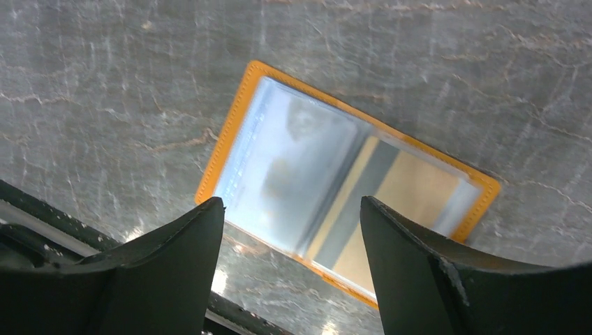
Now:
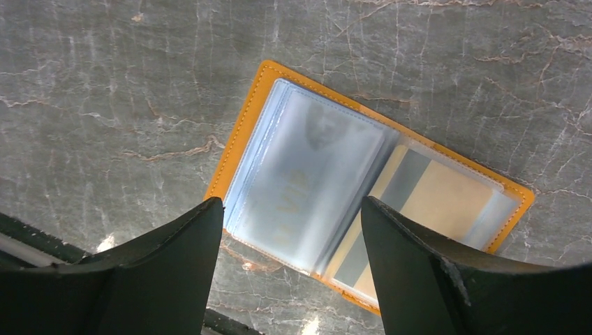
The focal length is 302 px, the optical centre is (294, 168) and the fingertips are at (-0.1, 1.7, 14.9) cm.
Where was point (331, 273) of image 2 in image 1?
[312, 256]
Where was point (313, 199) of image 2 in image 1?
[294, 186]
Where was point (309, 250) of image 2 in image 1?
[291, 233]
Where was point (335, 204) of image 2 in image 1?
[313, 191]
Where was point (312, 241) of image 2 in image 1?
[293, 225]
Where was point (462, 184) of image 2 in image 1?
[430, 173]
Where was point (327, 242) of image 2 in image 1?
[307, 226]
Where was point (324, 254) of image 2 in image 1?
[305, 238]
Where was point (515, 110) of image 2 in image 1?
[482, 105]
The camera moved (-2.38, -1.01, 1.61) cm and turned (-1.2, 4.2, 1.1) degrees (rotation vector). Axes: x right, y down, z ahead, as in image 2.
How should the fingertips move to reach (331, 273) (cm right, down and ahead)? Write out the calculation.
In image 1: (312, 256)
Lens distortion: small
Without the rotation = (312, 256) rotated by (1.2, -4.2, -1.1) degrees = (291, 249)
Shift in x = 291 - 331 = -40 px
Pixels from centre = 291 - 294 = -3 px
Depth = (focal length * move right - pixels from centre * move ahead) / shift = (302 * (-2.38) - (-3) * 1.61) / (-40) = (-718.76 - (-4.83)) / (-40) = -713.93 / (-40) = 17.8 cm
Right of the camera = (x - centre x) * depth / focal length = (331 - 294) * 17.8 / 302 = 2.2 cm
Down from the camera = (y - centre y) * depth / focal length = (273 - 168) * 17.8 / 302 = 6.2 cm
Offset = (right, down, depth) - fingertips = (2.2, 6.2, 17.8) - (-0.1, 1.7, 14.9) = (2.3, 4.5, 2.9) cm
Would the fingertips close on that exact spot? no
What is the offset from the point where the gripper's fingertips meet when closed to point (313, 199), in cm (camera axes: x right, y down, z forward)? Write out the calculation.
In image 1: (294, 186)
Lens distortion: small
Without the rotation = (294, 186) rotated by (1.2, -4.2, -1.1) degrees = (272, 180)
Shift in x = 272 - 313 = -41 px
Pixels from centre = 272 - 294 = -22 px
Depth = (focal length * move right - pixels from centre * move ahead) / shift = (302 * (-2.38) - (-22) * 1.61) / (-41) = (-718.76 - (-35.42)) / (-41) = -683.34 / (-41) = 16.7 cm
Right of the camera = (x - centre x) * depth / focal length = (313 - 294) * 16.7 / 302 = 1.1 cm
Down from the camera = (y - centre y) * depth / focal length = (199 - 168) * 16.7 / 302 = 1.7 cm
Offset = (right, down, depth) - fingertips = (1.1, 1.7, 16.7) - (-0.1, 1.7, 14.9) = (1.2, 0.0, 1.8) cm
Would the fingertips close on that exact spot? maybe
